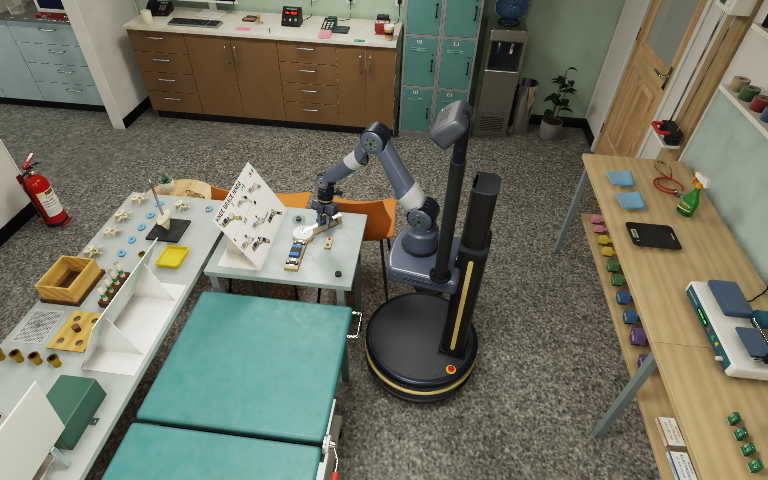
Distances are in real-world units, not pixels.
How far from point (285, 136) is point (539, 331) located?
285.1 cm

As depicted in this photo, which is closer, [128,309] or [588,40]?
[128,309]

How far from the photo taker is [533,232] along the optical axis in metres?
3.39

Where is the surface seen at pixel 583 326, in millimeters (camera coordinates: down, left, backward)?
(521, -1201, -2773)

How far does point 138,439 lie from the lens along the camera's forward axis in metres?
1.51

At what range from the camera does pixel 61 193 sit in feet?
11.77

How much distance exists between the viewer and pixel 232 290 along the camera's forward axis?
2.91 m

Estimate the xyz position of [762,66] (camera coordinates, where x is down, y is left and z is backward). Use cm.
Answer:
(-81.6, -177.9, -216.7)

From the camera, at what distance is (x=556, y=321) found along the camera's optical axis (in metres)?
2.80

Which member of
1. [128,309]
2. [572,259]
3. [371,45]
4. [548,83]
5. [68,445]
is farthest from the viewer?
[548,83]

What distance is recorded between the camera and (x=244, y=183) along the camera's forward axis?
2.04 metres

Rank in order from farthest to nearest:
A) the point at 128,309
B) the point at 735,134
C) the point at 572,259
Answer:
the point at 572,259 > the point at 735,134 > the point at 128,309

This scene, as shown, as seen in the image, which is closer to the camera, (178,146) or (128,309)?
(128,309)

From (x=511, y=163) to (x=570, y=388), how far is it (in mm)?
2175

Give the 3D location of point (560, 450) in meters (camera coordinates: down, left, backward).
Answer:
(1.016, -0.852, -2.224)

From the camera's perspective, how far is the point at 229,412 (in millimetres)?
1582

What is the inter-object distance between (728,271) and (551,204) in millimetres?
1666

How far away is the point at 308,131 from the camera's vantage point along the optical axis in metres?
4.38

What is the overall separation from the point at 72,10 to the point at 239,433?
376.0 centimetres

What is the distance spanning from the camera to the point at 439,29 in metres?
3.67

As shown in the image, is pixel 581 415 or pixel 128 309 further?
pixel 581 415

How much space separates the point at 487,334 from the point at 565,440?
682mm

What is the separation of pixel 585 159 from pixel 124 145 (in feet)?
12.44
